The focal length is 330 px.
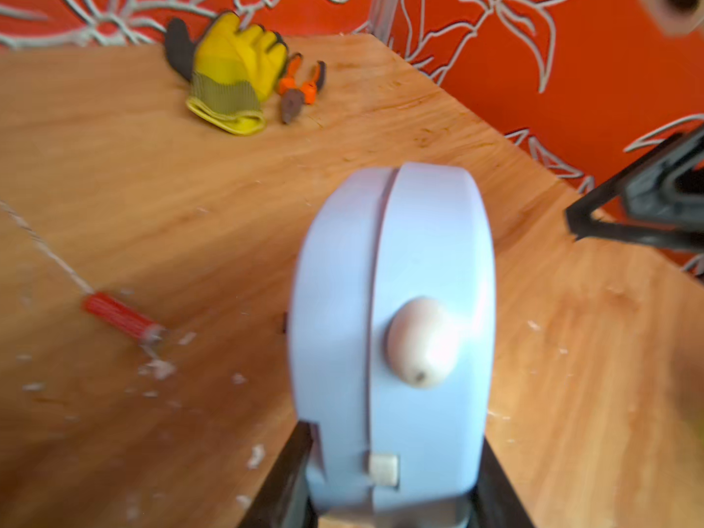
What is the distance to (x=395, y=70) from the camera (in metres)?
0.568

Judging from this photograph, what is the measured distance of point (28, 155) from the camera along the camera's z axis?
11.63 inches

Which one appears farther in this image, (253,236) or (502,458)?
(253,236)

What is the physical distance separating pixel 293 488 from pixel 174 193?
28.5 centimetres

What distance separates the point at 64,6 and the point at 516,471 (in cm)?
60.4

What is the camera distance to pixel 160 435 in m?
0.201

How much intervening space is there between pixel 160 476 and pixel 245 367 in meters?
0.063

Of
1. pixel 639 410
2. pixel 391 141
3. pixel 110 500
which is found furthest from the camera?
pixel 391 141

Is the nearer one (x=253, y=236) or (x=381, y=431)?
(x=381, y=431)

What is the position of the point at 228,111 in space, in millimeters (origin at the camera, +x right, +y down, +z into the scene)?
(-125, -150, 362)

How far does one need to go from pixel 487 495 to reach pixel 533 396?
0.752 feet

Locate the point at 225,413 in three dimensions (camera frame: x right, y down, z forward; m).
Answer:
(-0.073, 0.083, 0.212)

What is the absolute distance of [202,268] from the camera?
0.266m

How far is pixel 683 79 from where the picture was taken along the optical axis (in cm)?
38.0

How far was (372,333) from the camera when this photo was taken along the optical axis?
0.061m

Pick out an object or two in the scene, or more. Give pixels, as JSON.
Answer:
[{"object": "alarm", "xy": [391, 336]}]

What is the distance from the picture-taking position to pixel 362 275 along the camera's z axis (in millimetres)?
65

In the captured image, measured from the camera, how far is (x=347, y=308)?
0.210 feet
